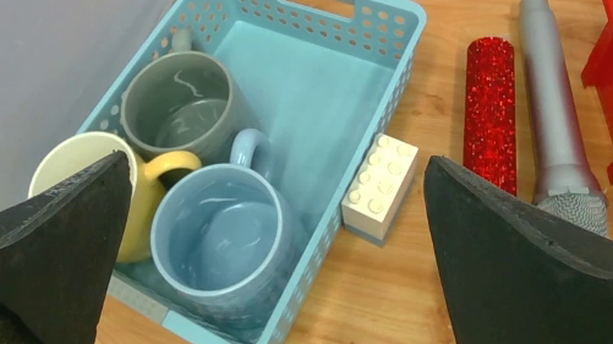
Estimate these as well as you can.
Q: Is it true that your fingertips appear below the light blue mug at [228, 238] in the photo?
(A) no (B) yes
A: (A)
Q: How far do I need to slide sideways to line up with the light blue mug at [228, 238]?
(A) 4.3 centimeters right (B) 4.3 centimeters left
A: (B)
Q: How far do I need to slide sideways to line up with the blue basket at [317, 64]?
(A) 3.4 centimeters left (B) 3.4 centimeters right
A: (B)
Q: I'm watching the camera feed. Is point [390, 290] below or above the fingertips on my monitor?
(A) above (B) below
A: (B)
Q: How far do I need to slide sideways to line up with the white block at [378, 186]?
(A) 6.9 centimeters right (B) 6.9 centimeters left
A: (A)
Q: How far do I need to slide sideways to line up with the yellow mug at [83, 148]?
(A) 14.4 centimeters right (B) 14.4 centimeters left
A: (B)
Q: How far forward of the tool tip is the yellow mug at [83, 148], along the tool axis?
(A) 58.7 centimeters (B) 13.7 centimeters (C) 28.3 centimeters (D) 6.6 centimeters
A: (B)
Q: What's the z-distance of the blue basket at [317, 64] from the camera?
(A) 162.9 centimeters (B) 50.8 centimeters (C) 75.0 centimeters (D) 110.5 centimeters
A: (B)
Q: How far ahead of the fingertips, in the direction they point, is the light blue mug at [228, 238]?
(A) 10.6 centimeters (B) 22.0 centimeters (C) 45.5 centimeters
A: (A)
